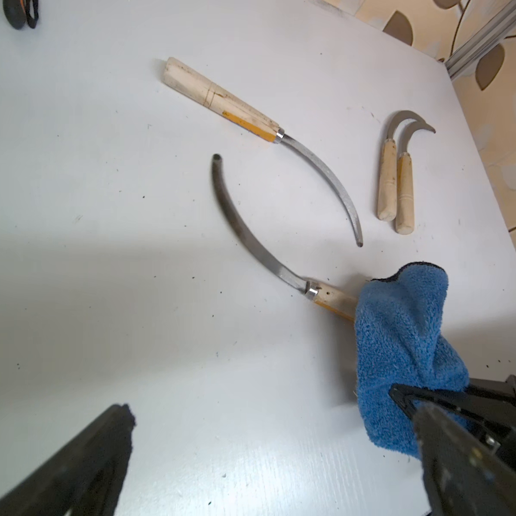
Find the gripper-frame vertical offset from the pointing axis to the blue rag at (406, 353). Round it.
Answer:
8 cm down
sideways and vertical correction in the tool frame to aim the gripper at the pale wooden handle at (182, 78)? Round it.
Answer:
9 cm to the left, then 11 cm up
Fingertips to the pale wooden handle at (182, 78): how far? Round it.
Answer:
~31 cm
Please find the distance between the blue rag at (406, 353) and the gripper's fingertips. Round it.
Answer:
~18 cm
